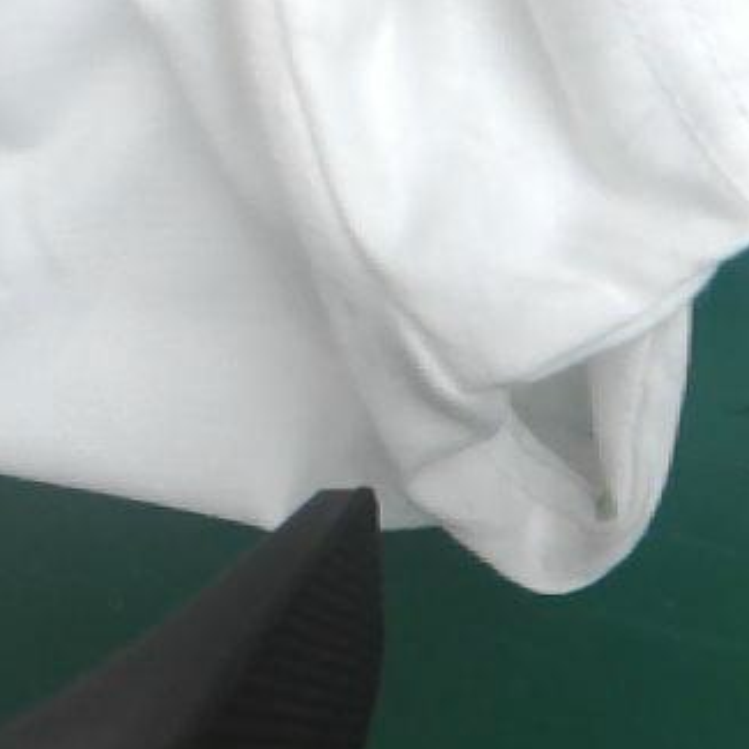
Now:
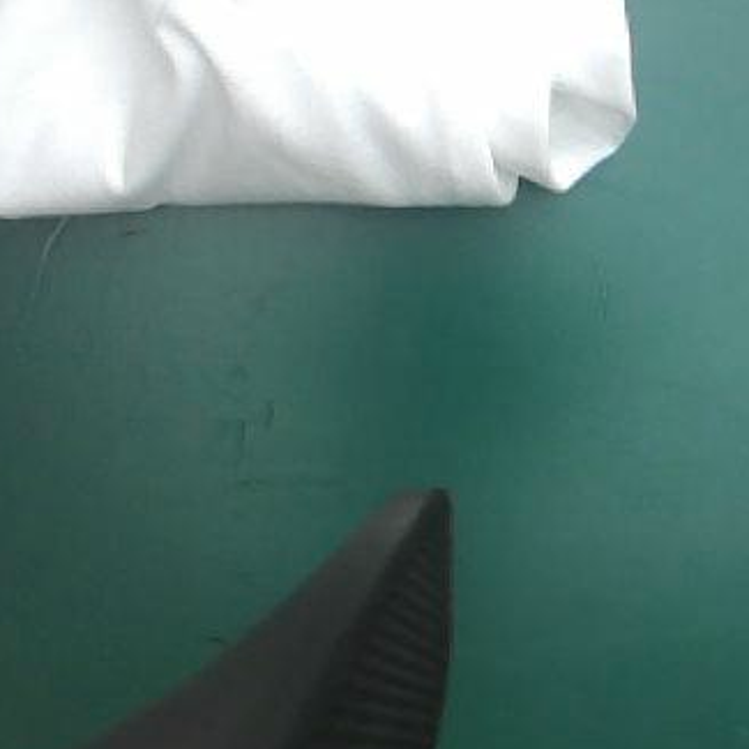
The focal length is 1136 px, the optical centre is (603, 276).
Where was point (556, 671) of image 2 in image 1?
out of view
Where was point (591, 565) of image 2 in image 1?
out of view
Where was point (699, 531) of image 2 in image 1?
out of view
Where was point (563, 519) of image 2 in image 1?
out of view
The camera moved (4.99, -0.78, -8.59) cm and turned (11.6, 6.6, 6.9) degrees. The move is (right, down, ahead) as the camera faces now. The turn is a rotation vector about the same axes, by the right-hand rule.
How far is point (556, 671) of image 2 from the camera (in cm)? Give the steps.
Same point in image 1: out of view, so can't triangulate
Depth by eye ≈ 26.6 cm
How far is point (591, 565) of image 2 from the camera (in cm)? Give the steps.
Same point in image 1: out of view, so can't triangulate
Depth by eye ≈ 26.6 cm
